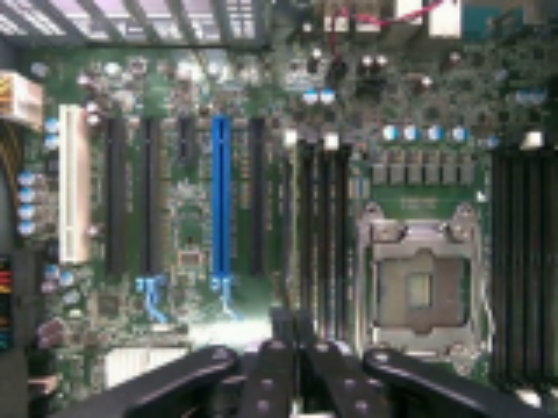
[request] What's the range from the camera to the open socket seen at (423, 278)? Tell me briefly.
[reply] 202 mm.
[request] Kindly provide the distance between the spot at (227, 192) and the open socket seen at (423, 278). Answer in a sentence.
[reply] That's roughly 125 mm.
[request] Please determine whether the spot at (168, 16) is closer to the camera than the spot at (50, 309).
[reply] yes
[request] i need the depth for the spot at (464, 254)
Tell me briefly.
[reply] Somewhere near 199 mm.
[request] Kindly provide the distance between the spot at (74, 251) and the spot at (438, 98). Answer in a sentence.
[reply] It comes to 226 mm.
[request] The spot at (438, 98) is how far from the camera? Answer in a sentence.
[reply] It's about 205 mm away.
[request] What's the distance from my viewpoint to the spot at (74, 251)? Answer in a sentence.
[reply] It's roughly 185 mm from the lens.
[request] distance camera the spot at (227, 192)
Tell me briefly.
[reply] Approximately 195 mm.
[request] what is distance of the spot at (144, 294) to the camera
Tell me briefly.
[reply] Estimated at 200 mm.
